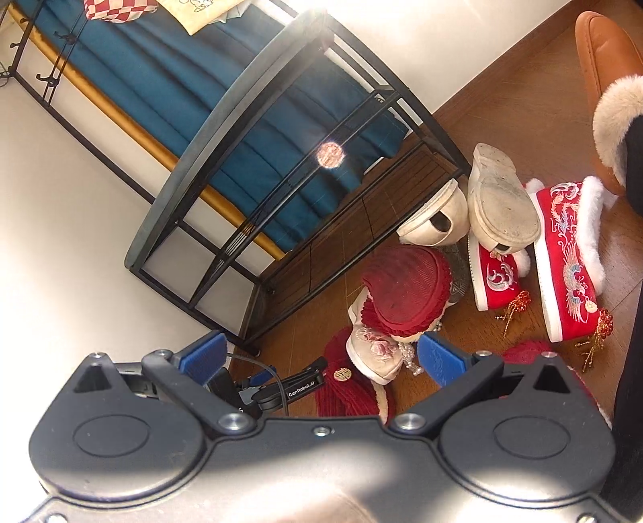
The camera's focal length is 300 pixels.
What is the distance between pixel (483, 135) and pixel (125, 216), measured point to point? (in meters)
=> The Euclidean distance from pixel (483, 135) to pixel (125, 216) measures 1.103 m.
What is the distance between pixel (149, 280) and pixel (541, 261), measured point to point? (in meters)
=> The Euclidean distance from pixel (149, 280) to pixel (541, 261) measures 0.869 m.
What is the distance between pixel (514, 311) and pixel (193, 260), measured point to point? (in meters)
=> The Euclidean distance from pixel (514, 311) to pixel (193, 260) measures 0.938 m.
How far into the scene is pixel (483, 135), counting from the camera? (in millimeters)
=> From where the picture was taken, pixel (483, 135) is about 657 mm away.
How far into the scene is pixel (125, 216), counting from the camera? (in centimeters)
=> From the lens, pixel (125, 216) is about 82.4 cm away.
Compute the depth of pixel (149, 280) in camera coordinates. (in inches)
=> Pixel (149, 280) is at a depth of 29.2 in.
